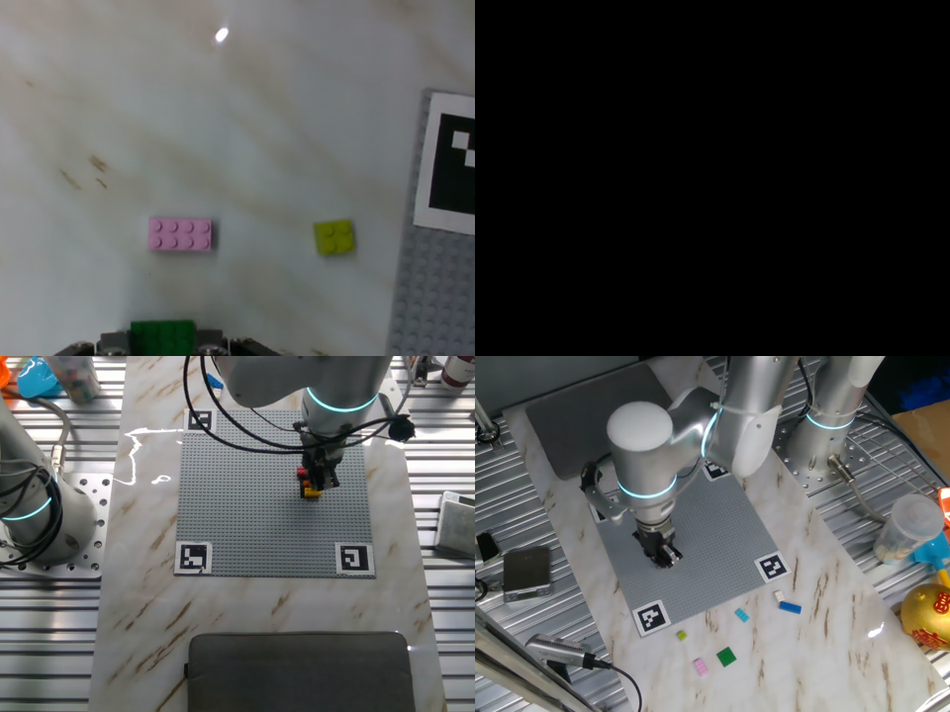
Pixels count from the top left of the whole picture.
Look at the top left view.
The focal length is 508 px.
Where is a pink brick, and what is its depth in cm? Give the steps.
Pixel: (181, 235)
Opposite edges: (149, 234), (212, 235)
Apparent size = sqrt((212 - 149)^2 + (235 - 234)^2) = 63 px
Actual size: about 3.2 cm
Depth = focal length * actual size / apparent size = 508 * 3.2 / 63 = 25.8 cm
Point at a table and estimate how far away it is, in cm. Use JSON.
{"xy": [65, 124], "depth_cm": 26.6}
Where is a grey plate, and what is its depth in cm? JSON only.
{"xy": [459, 327], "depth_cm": 26.6}
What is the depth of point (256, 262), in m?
0.267
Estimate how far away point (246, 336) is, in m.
0.264
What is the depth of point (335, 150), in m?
0.270
